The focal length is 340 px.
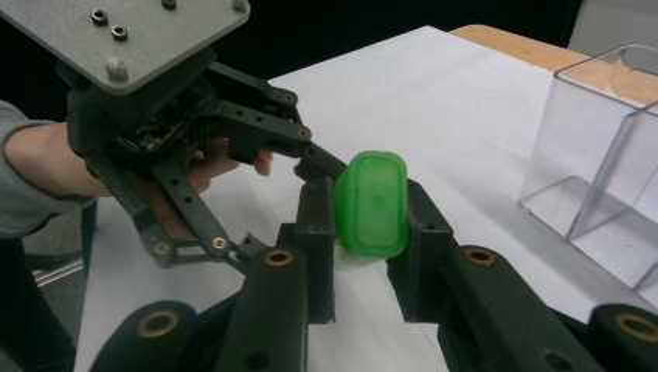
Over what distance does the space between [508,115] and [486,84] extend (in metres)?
0.07

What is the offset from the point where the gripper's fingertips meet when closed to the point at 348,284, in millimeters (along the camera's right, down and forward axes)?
(4, 59, 112)

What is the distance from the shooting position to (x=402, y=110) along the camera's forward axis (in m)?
0.37

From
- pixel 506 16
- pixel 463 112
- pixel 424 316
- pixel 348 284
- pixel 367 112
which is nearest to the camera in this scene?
pixel 424 316

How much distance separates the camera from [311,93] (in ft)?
1.42

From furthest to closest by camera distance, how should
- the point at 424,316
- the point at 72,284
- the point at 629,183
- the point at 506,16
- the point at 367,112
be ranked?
the point at 506,16 > the point at 72,284 > the point at 367,112 > the point at 629,183 > the point at 424,316

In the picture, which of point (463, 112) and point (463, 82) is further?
point (463, 82)

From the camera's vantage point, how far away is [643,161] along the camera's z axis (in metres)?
0.16

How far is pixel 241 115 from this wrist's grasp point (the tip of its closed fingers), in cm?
8.7

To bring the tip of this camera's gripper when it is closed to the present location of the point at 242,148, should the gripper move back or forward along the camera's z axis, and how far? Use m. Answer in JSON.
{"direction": "forward", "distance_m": 0.076}

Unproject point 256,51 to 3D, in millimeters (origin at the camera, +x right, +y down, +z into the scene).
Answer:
(-205, -384, 966)

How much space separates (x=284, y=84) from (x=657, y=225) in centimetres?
40.5

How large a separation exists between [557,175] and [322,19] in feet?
3.11

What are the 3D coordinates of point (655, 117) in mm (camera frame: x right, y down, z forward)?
(141, -30, 144)

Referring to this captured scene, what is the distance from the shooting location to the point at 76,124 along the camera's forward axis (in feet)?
0.45

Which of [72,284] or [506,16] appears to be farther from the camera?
[506,16]

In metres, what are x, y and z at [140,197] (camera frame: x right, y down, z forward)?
(-0.078, 0.005, 0.139)

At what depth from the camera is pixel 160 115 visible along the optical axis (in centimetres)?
15.4

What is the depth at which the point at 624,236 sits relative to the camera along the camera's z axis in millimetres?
181

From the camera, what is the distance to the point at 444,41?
1.597ft

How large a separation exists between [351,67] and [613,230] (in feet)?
1.20

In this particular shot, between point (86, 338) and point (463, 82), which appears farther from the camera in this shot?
point (463, 82)

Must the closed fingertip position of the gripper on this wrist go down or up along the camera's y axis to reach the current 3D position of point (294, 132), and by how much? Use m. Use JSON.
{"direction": "up", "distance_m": 0.034}

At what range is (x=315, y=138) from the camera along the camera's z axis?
0.36 m

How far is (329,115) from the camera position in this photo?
1.270 feet

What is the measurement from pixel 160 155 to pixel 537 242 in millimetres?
232

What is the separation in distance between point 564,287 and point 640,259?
0.128 ft
